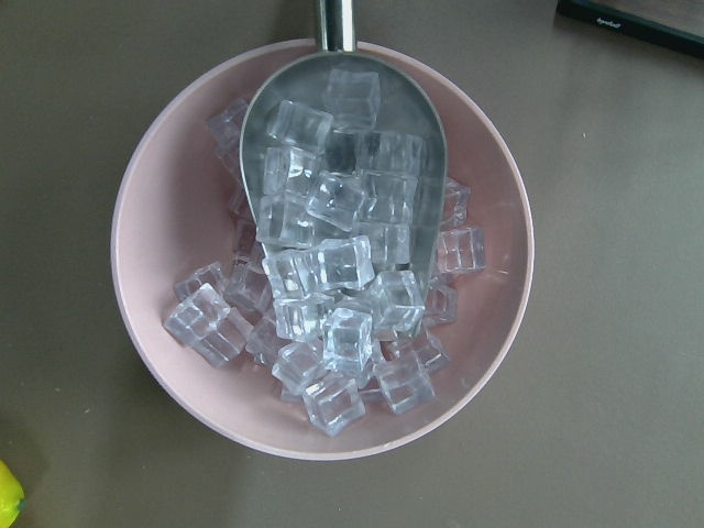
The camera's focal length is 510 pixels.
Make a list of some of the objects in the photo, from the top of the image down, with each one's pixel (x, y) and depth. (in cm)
1. clear ice cube: [352, 98]; 24.4 cm
2. clear ice cube: [301, 125]; 25.0 cm
3. clear ice cube: [384, 151]; 25.0 cm
4. clear ice cube: [292, 169]; 25.2 cm
5. clear ice cube: [457, 195]; 28.7 cm
6. clear ice cube: [388, 196]; 25.1 cm
7. clear ice cube: [336, 199]; 25.0 cm
8. pink bowl: [171, 219]; 27.3 cm
9. clear ice cube: [460, 250]; 28.5 cm
10. clear ice cube: [339, 263]; 24.6 cm
11. clear ice cube: [211, 274]; 28.7 cm
12. clear ice cube: [248, 287]; 28.2 cm
13. clear ice cube: [399, 307]; 24.7 cm
14. clear ice cube: [200, 314]; 27.0 cm
15. clear ice cube: [303, 319]; 25.4 cm
16. clear ice cube: [429, 349]; 27.3 cm
17. clear ice cube: [298, 365]; 26.0 cm
18. clear ice cube: [405, 384]; 26.5 cm
19. clear ice cube: [332, 403]; 26.1 cm
20. yellow lemon: [11, 492]; 30.5 cm

